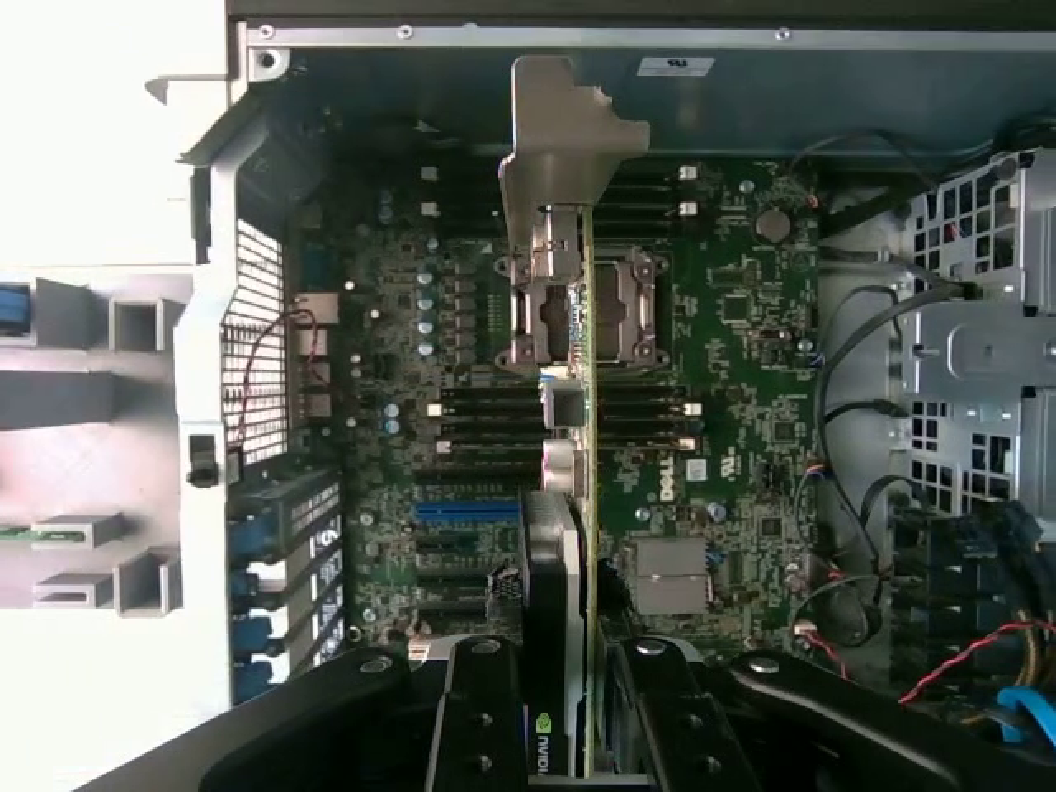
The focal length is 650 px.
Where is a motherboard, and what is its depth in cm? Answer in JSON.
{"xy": [446, 345], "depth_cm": 38.3}
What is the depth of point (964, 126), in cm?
34.0
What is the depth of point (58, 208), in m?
0.396
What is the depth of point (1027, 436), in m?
0.316
